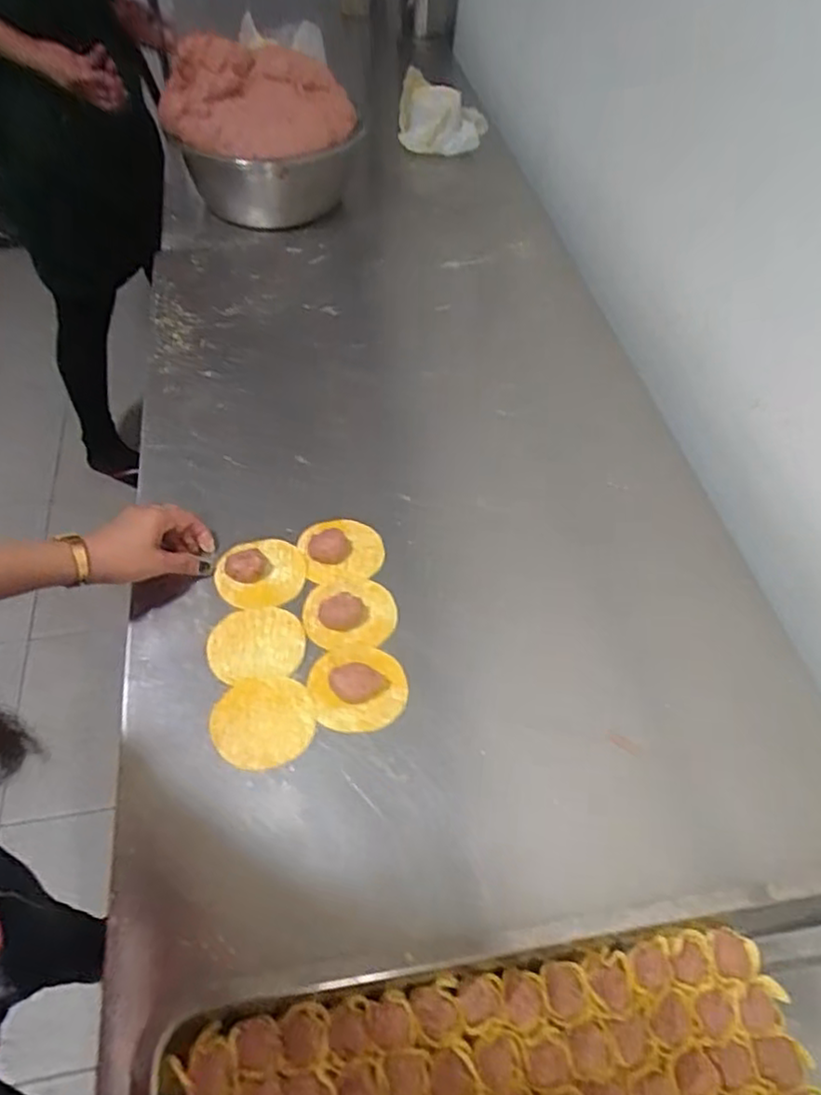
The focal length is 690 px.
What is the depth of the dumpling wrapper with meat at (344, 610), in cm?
63.4
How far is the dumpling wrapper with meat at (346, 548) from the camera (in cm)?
68.2
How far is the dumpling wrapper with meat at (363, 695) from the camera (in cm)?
59.3
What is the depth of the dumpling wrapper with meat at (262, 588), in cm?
65.9
